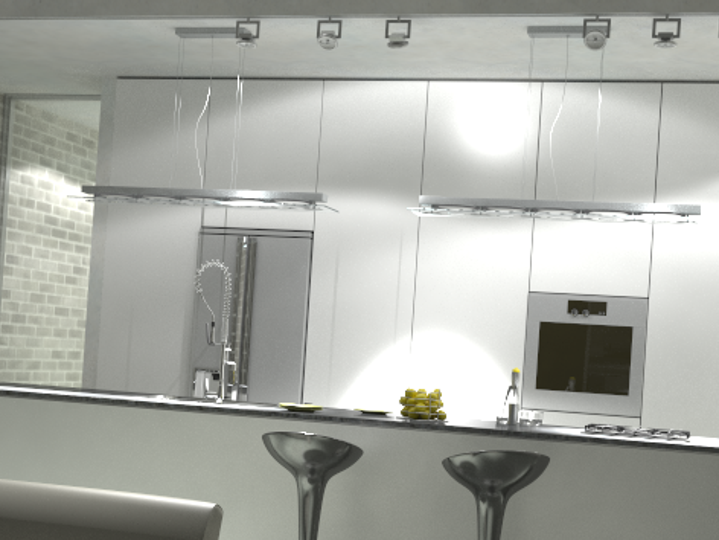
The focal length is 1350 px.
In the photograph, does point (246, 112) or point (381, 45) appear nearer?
point (381, 45)

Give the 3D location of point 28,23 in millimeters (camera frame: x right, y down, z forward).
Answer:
(-1853, -1372, 7599)

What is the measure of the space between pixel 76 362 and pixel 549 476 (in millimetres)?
4497

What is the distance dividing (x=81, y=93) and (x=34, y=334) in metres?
1.76

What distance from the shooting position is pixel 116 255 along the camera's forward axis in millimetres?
8841

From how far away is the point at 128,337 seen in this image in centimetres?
877

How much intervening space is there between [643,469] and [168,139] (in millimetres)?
4131

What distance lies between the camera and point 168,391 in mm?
8674

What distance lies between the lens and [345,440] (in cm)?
638

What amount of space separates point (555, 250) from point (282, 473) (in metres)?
2.50

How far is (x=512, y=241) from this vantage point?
8.17 meters

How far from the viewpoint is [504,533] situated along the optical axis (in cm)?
615

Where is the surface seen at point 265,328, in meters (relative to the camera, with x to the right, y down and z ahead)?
(-0.59, 0.37, 8.49)

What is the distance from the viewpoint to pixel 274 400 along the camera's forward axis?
332 inches

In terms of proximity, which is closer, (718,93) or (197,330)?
(718,93)

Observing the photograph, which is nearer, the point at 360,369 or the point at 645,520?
the point at 645,520

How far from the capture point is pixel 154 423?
664cm

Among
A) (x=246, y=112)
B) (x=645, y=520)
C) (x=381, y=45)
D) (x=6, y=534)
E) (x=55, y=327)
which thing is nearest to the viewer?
(x=6, y=534)

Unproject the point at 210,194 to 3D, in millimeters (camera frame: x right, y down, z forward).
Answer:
(-807, -407, 7347)

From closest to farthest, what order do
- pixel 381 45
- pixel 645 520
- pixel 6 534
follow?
pixel 6 534 < pixel 645 520 < pixel 381 45

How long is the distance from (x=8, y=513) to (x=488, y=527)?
6.53 ft

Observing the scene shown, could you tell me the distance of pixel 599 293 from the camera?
8008mm

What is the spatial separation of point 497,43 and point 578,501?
262 centimetres
